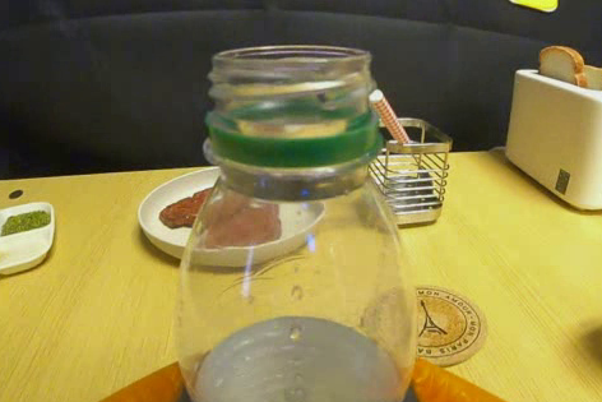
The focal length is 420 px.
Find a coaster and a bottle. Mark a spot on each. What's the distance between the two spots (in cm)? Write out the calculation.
Coaster: pixel (450, 322), depth: about 27.8 cm
Bottle: pixel (291, 309), depth: about 7.9 cm
Gap in the image plane: about 13.7 cm
Depth gap = 27.8 - 7.9 = 19.9 cm
Total distance = sqrt(gap in the image plane^2 + depth gap^2) = sqrt(13.7^2 + 19.9^2) = 24.2 cm
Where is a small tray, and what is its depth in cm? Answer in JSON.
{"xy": [3, 254], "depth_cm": 33.2}
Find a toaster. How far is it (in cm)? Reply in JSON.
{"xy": [580, 130], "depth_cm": 43.1}
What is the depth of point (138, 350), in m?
0.25
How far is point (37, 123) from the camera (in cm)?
54.3
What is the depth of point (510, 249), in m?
0.38
